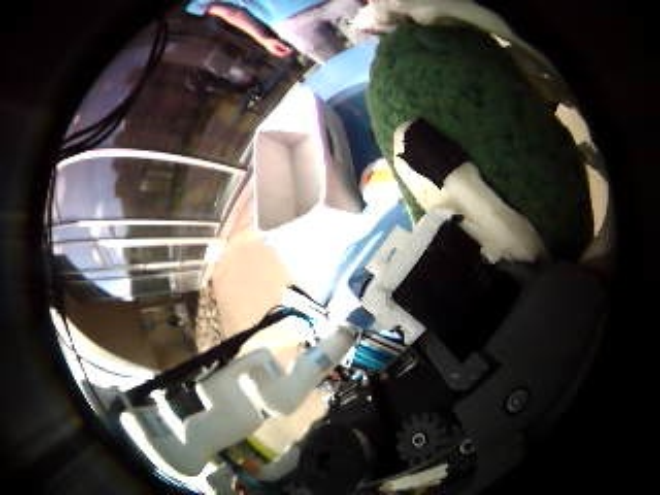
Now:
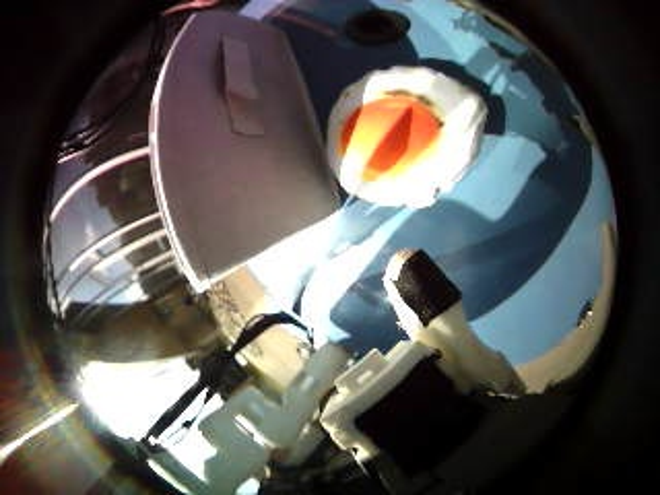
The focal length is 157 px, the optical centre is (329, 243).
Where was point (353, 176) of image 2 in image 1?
[368, 193]
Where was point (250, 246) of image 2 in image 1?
[335, 204]
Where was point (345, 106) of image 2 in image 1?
[368, 170]
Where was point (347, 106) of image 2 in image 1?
[368, 170]
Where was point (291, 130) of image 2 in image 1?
[346, 176]
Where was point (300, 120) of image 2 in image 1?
[348, 172]
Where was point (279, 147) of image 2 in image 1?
[343, 180]
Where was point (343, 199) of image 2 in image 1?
[361, 209]
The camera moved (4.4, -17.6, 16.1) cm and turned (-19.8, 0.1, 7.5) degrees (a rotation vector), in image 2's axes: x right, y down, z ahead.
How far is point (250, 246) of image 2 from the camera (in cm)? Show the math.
Same point in image 1: (335, 204)
Lens distortion: small
Without the rotation = (335, 204) rotated by (19.8, -0.1, -7.5) degrees = (326, 138)
Disparity in y = 138 - 246 = -108 px
Pixels from centre = 138 - 243 = -105 px
Depth = (focal length * move down - pixels from centre * move ahead) / disparity = (157 * (-17.6) - (-105) * 16.1) / (-108) = (-2763.2 - (-1690.5)) / (-108) = -1072.7 / (-108) = 9.9 cm
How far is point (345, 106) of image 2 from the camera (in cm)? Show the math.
Same point in image 1: (368, 170)
Lens distortion: too large to triangulate
Depth ~ 8.4 cm
